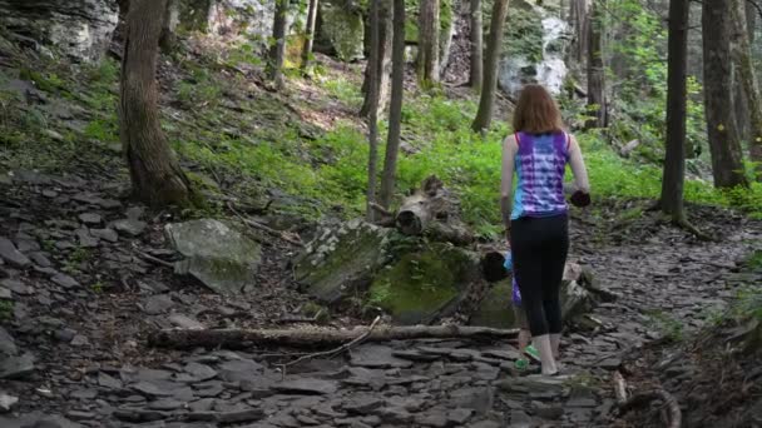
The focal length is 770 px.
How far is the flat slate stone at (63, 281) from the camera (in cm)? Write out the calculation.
Edges: (53, 274), (78, 286)
Actual size ≈ 24.2 cm
Size in pixels = sqrt((78 - 53)^2 + (286 - 274)^2) = 28 px
Distance = focal length * actual size / size in pixels = 770 * 24.2 / 28 = 665.5 cm
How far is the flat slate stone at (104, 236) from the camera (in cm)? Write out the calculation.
Edges: (90, 229), (118, 238)
Actual size ≈ 29.4 cm
Size in pixels = sqrt((118 - 90)^2 + (238 - 229)^2) = 29 px
Distance = focal length * actual size / size in pixels = 770 * 29.4 / 29 = 780.6 cm
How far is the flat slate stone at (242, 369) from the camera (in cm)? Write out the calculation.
Edges: (219, 368), (261, 368)
Actual size ≈ 31.1 cm
Size in pixels = 261 - 219 = 42 px
Distance = focal length * actual size / size in pixels = 770 * 31.1 / 42 = 570.2 cm
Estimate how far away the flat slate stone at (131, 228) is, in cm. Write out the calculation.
Edges: (111, 224), (145, 229)
Actual size ≈ 35.3 cm
Size in pixels = sqrt((145 - 111)^2 + (229 - 224)^2) = 34 px
Distance = focal length * actual size / size in pixels = 770 * 35.3 / 34 = 799.4 cm
